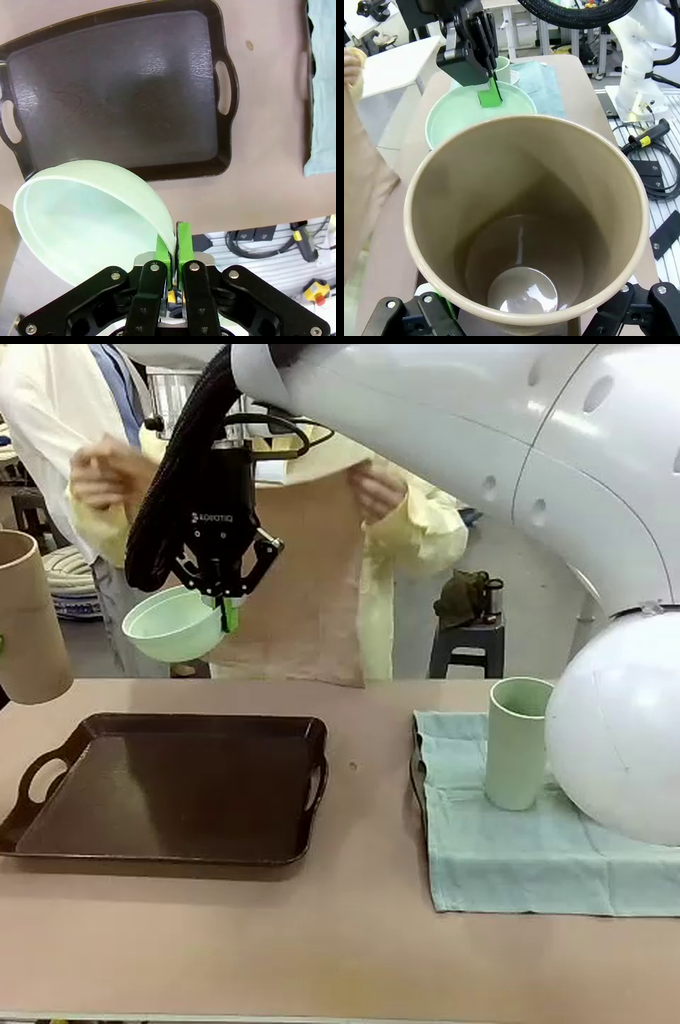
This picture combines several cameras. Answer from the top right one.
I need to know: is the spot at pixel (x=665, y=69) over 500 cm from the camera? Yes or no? no
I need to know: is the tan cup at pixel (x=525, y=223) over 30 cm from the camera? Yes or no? no
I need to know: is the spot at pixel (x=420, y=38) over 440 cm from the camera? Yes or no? no
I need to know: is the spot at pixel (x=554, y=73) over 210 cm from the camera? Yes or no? no
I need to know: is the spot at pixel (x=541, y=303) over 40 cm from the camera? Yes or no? no
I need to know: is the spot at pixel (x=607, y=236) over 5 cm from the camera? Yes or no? yes
